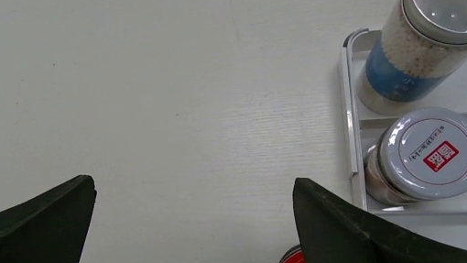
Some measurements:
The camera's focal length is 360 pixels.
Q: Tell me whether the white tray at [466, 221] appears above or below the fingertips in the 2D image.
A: Below
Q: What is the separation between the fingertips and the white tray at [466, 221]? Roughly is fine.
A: About 283 millimetres
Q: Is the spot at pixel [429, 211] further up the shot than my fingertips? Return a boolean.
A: False
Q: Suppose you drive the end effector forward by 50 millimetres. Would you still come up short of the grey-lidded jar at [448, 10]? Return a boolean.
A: True
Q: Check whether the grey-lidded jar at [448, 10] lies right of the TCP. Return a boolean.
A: True
